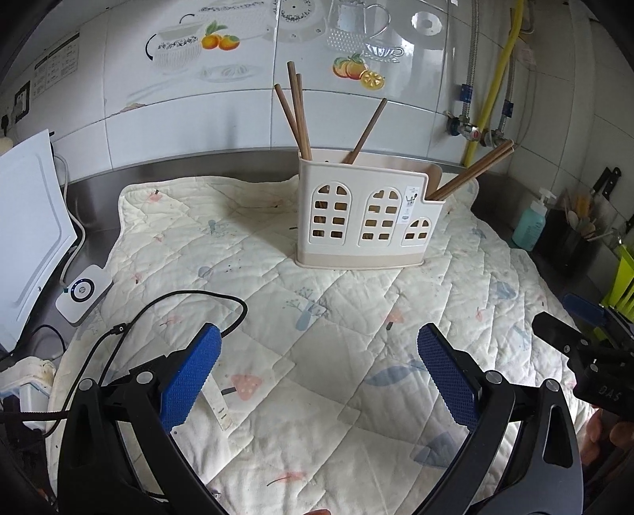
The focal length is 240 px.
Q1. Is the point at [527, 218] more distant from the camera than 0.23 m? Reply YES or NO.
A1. YES

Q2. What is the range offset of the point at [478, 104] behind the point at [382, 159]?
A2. 0.095 m

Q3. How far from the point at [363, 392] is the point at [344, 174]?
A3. 0.216 m

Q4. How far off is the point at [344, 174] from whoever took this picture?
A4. 0.247 m

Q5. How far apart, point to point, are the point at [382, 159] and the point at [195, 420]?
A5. 0.359 m

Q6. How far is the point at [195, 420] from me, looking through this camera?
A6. 0.151 m

